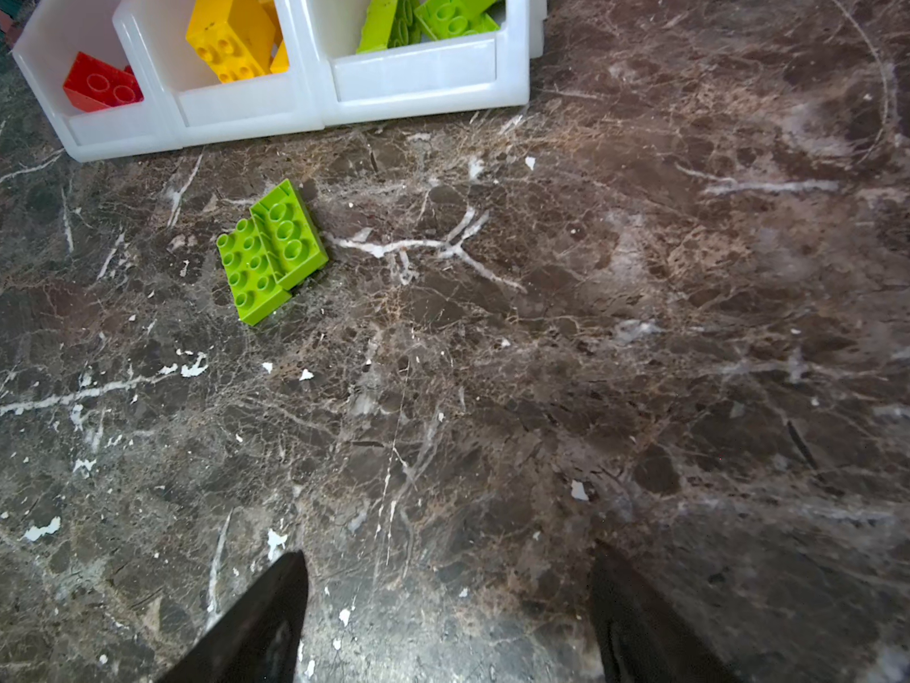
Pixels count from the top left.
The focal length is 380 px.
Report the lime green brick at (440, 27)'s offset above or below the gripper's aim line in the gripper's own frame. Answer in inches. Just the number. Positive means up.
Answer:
5.8
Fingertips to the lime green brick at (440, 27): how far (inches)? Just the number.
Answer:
10.5
